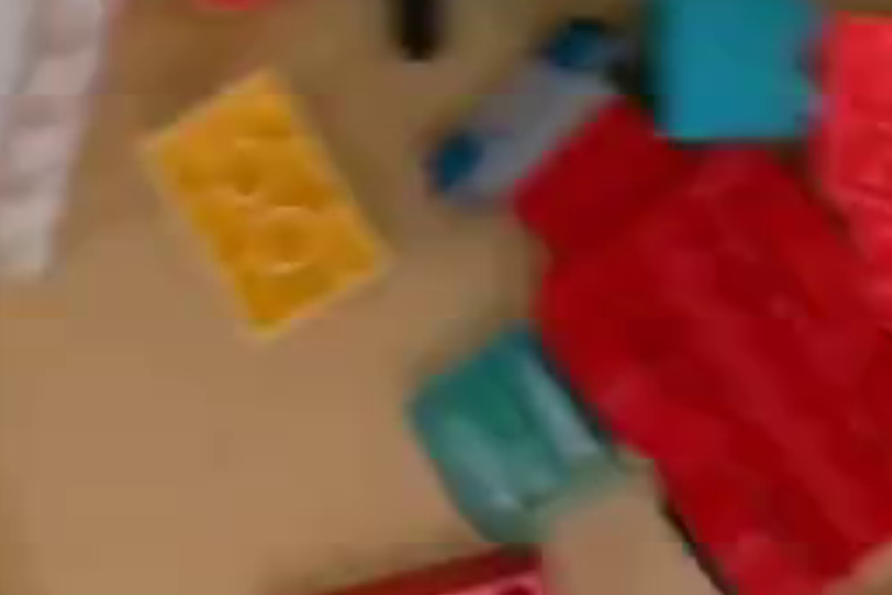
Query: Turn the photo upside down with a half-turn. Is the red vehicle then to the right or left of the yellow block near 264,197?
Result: left
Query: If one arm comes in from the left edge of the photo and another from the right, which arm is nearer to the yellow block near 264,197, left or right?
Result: left
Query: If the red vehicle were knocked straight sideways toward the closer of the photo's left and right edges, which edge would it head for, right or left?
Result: right
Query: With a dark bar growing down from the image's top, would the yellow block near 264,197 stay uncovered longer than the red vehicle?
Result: no
